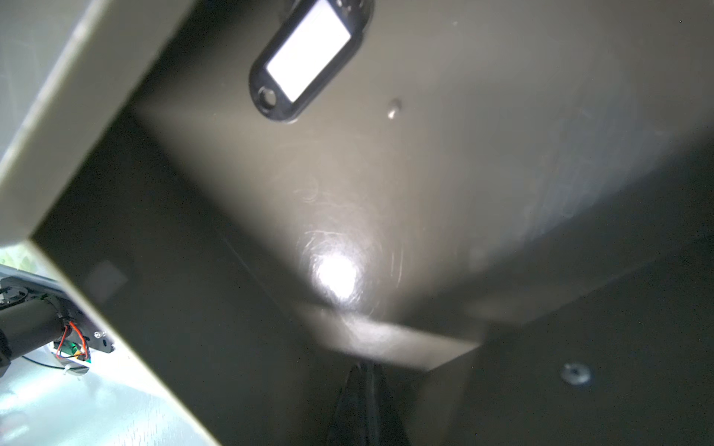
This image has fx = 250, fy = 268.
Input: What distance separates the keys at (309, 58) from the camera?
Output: 7.2 cm.
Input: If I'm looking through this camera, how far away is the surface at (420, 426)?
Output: 10.8 cm.
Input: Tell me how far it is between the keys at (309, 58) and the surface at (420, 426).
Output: 13.6 cm.
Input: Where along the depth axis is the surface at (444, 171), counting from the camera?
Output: 8.4 cm.
